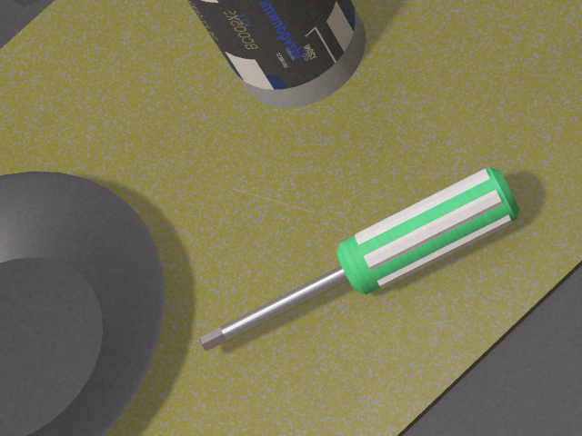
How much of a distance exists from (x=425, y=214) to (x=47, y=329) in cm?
17.6

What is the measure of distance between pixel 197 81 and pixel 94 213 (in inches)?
3.26

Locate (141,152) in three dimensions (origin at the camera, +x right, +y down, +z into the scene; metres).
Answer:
(-0.067, -0.029, 0.937)

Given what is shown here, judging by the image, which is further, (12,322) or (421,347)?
(12,322)

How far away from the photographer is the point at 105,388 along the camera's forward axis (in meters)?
0.865

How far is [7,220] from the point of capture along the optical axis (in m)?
0.928

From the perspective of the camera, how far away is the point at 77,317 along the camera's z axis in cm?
89.8

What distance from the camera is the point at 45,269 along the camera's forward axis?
917 millimetres

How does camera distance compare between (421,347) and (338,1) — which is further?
(338,1)

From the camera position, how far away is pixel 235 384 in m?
0.858

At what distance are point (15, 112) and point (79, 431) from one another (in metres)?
0.186

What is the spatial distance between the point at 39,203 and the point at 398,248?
0.177 metres

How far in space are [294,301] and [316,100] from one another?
0.108 m

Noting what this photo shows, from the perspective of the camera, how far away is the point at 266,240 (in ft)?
2.916

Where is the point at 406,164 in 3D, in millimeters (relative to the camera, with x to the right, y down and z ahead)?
(48, -22, 884)

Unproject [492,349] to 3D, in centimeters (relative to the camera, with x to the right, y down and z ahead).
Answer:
(7.9, 5.2, 82.7)

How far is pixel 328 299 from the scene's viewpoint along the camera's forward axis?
86.3cm

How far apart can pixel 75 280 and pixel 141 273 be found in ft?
0.130

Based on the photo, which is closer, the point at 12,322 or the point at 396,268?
the point at 396,268

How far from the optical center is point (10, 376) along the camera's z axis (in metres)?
0.894

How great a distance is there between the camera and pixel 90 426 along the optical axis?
85.3 cm
